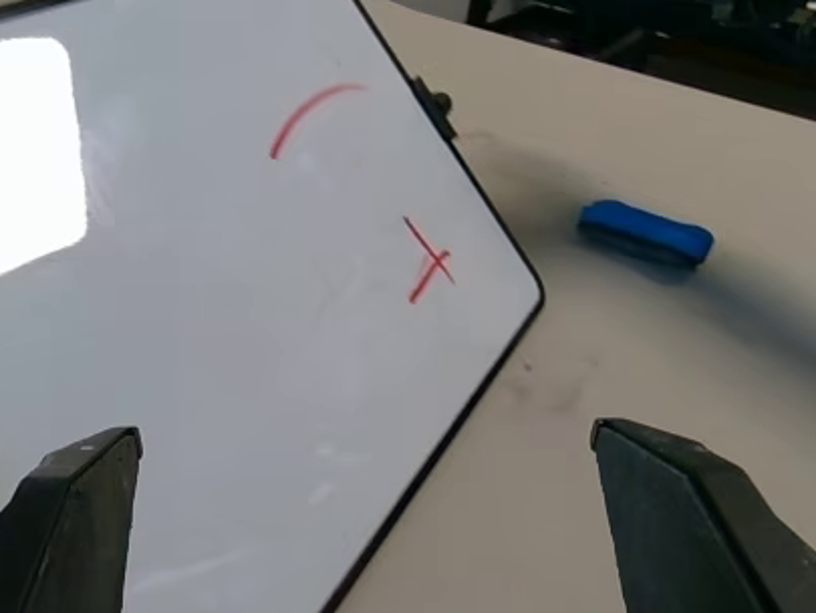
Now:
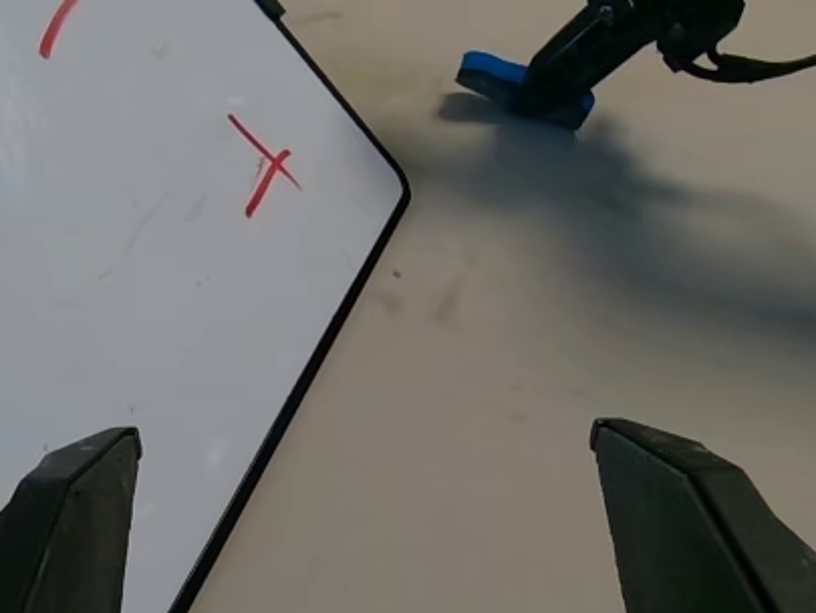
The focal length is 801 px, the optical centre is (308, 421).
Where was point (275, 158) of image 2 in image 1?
[437, 256]
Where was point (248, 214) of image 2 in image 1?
[411, 301]
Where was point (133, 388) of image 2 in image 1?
[309, 429]
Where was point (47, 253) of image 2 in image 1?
[257, 312]
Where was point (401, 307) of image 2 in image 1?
[530, 396]
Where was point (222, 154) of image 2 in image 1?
[395, 248]
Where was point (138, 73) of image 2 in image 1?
[337, 177]
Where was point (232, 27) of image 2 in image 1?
[413, 145]
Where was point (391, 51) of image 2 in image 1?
[537, 172]
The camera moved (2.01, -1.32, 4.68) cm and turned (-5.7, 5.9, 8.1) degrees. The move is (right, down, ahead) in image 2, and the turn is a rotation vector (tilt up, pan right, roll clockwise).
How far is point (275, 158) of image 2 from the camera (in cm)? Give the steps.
In image 1: (437, 256)
Lens distortion: small
Without the rotation = (437, 256) rotated by (5.7, -5.9, -8.1) degrees = (325, 162)
Disparity in x = 325 - 275 = 50 px
Pixels from centre = 325 - 308 = 17 px
Depth = (focal length * move right - pixels from centre * move ahead) / disparity = (801 * 2.01 - 17 * 4.68) / 50 = (1610.01 - 79.56) / 50 = 1530.45 / 50 = 30.6 cm
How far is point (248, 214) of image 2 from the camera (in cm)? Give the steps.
In image 1: (411, 301)
Lens distortion: small
Without the rotation = (411, 301) rotated by (5.7, -5.9, -8.1) degrees = (306, 212)
Disparity in x = 306 - 248 = 58 px
Pixels from centre = 306 - 308 = -2 px
Depth = (focal length * move right - pixels from centre * move ahead) / disparity = (801 * 2.01 - (-2) * 4.68) / 58 = (1610.01 - (-9.36)) / 58 = 1619.37 / 58 = 27.9 cm
